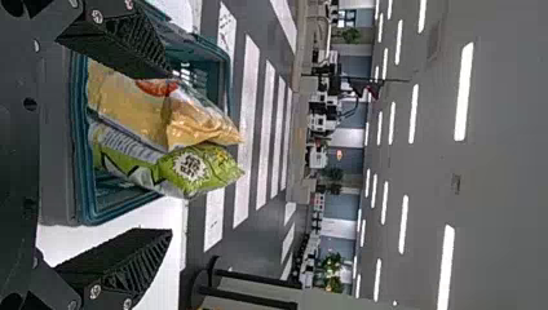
### Need depth of the spot at pixel (x=82, y=165) from the camera. Measure in m. Answer in JSON.
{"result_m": 0.22}

### From the camera's viewpoint, is the spot at pixel (x=538, y=115) closer in than the green bag at (x=194, y=171)? Answer in JSON.
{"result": false}

### Tell me how far into the scene the yellow bag at (x=129, y=102) sits, measured from the camera. Measure in m. Answer in JSON.
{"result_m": 0.30}

### Is the distance from the camera to the spot at pixel (x=274, y=44) smaller than the distance from the camera to the spot at pixel (x=193, y=58)? Answer in JSON.
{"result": false}

### camera to the spot at pixel (x=521, y=230) distance pls
Measure in m. Answer in JSON.
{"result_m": 2.38}

### I'd like to know the distance between the spot at pixel (x=251, y=211) and the green bag at (x=194, y=171). Measure in m. Answer in JSON.
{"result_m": 3.75}

### Who's farther from the camera here, the spot at pixel (x=251, y=211) or the spot at pixel (x=195, y=12)? Answer in JSON.
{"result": "spot at pixel (x=251, y=211)"}

